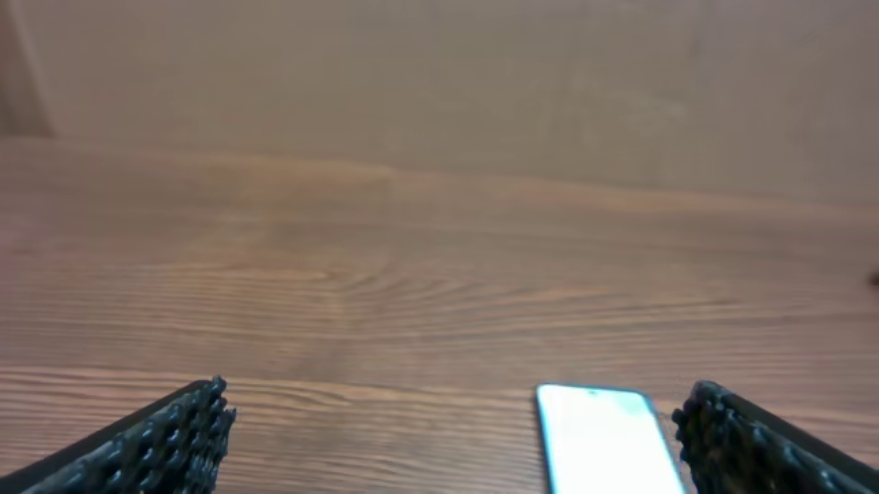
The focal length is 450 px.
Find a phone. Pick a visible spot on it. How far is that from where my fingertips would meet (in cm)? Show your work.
Where the fingertips would meet: at (436, 405), depth ~ 9.5 cm
Phone: at (609, 457), depth ~ 26.0 cm
Ahead = object depth - fingertip depth = 26.0 - 9.5 = 16.5 cm
Right of the fingertips ~ 10.0 cm
Down from the fingertips ~ 8.9 cm
Straight-line distance = sqrt(ahead**2 + right**2 + down**2) = sqrt(16.5**2 + 10.0**2 + 8.9**2) = 21.2 cm
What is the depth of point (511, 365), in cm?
32.0
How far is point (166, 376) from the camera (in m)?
0.286
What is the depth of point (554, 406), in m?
0.288
